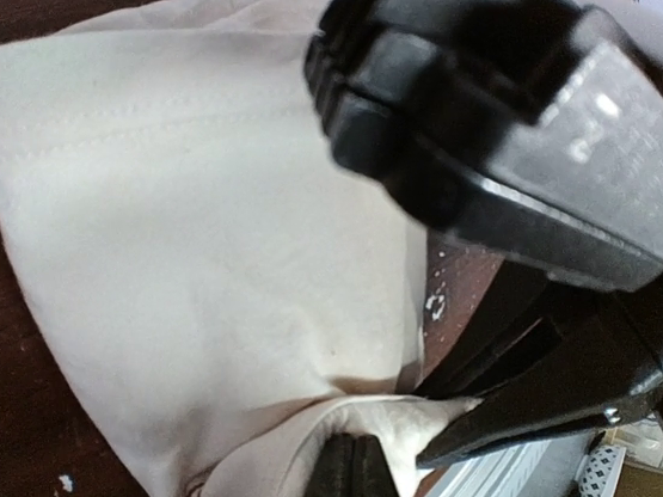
| depth of pixel (x=184, y=299) | 3 inches |
| distance pixel (x=241, y=213) to pixel (x=123, y=18) | 2 inches |
| relative depth pixel (x=321, y=436) wrt pixel (x=123, y=18) | 1 inch |
| which nearer pixel (x=81, y=281) vs pixel (x=241, y=213) | pixel (x=81, y=281) |
| pixel (x=253, y=49) to pixel (x=184, y=299) straight line | 2 inches |
| pixel (x=253, y=49) depth (from camera) | 3 inches |
